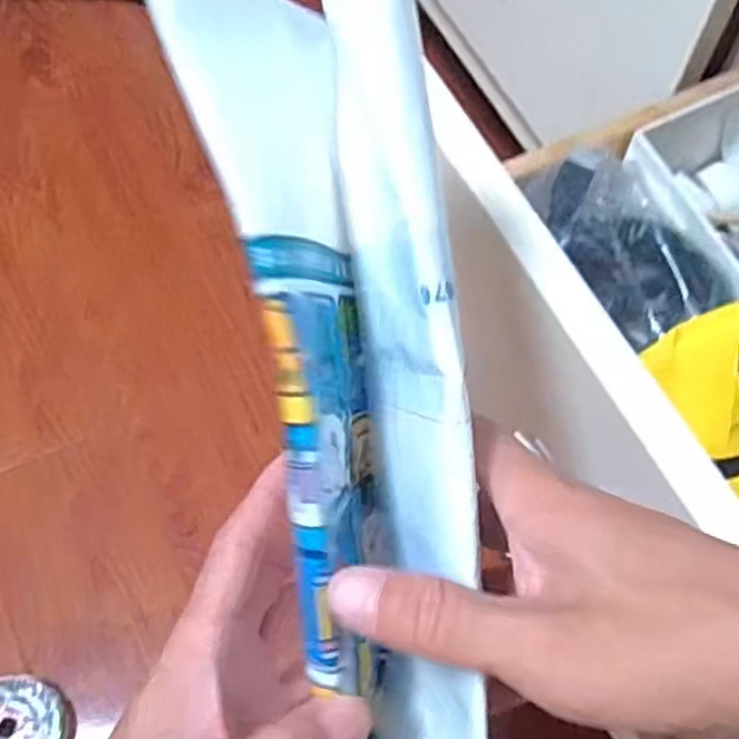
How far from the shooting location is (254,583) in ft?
0.927

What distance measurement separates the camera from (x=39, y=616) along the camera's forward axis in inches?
24.82

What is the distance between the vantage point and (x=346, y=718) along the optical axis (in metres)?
0.227

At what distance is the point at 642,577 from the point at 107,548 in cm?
56.6

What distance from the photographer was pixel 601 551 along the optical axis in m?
0.204

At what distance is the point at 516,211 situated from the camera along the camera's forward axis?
1.177ft

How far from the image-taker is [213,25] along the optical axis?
0.241 m

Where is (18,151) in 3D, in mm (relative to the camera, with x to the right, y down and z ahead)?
(-369, -216, 878)

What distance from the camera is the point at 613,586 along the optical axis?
0.194 m

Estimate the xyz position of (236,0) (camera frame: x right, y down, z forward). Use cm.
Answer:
(-3.9, -10.3, 25.2)

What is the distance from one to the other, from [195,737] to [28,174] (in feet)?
2.498

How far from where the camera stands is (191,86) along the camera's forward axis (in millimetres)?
230

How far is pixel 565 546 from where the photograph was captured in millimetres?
211

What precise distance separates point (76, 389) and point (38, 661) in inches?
9.76

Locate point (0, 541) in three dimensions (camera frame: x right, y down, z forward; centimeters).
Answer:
(-31.8, 15.4, 66.4)

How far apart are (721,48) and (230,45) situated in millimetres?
391
